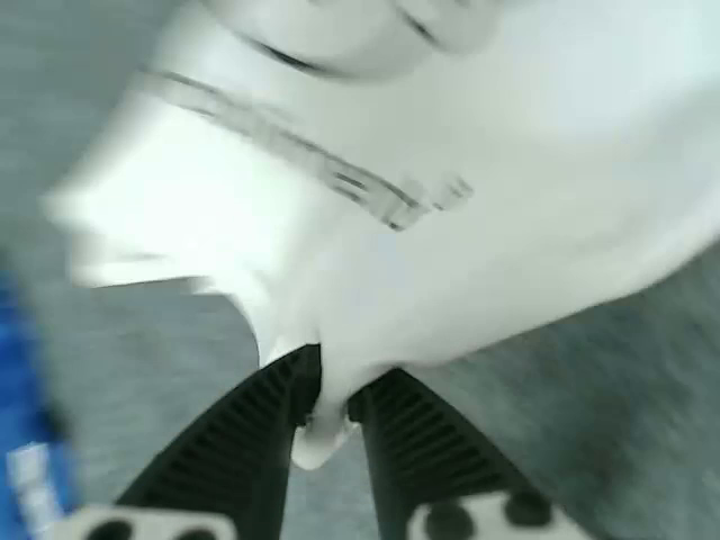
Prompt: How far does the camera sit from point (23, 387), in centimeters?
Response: 25.4 centimetres

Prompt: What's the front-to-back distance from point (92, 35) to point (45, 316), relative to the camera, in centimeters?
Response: 3.4 centimetres

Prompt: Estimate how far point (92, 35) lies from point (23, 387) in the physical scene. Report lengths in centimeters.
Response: 17.0 centimetres

